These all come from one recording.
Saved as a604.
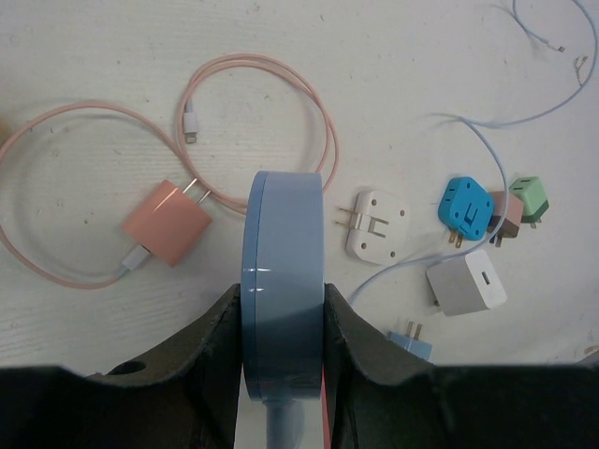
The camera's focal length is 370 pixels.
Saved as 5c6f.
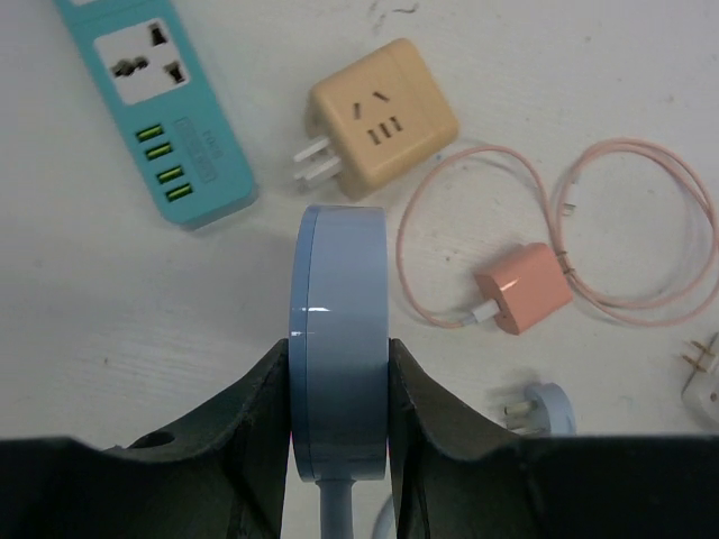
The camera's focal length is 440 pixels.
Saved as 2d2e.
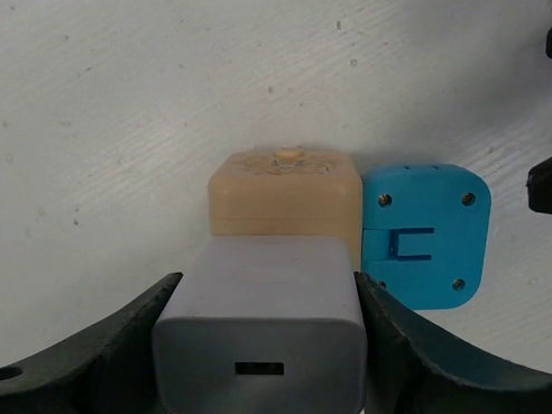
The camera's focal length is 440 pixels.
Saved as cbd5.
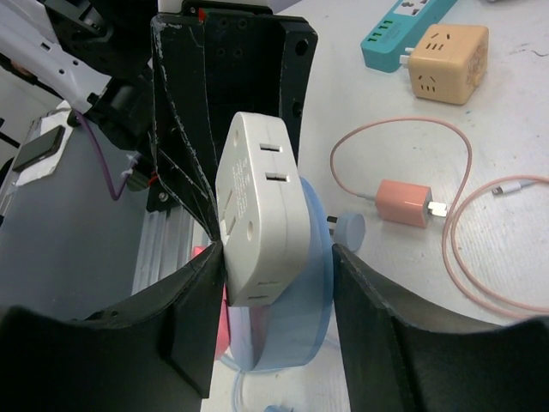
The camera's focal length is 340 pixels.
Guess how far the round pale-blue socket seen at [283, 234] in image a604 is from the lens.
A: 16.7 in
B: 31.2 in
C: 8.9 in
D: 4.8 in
D
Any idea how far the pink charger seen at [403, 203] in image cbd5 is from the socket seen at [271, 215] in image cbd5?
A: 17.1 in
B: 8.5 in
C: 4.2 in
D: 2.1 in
B
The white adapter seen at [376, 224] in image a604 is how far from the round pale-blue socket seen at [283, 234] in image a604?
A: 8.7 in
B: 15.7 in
A
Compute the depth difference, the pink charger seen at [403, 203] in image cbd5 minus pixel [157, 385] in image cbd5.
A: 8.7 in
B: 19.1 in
A
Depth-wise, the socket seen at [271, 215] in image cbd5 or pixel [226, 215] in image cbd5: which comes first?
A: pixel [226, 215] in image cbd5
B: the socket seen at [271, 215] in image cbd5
B
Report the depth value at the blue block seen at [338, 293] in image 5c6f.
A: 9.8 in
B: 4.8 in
B
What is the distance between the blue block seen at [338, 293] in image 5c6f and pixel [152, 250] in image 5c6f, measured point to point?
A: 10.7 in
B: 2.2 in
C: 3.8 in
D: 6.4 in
D
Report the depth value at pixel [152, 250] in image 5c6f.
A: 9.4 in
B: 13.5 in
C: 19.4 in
A
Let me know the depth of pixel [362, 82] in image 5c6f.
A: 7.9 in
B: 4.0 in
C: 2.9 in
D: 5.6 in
A
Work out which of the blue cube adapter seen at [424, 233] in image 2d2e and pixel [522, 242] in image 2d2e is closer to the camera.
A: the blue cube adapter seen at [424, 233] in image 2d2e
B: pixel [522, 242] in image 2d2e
A
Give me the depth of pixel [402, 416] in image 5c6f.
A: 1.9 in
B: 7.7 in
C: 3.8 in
C
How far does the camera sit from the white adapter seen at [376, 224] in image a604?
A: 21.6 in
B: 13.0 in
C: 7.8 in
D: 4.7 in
B
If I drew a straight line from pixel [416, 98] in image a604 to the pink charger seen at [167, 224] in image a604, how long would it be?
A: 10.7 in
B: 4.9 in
A
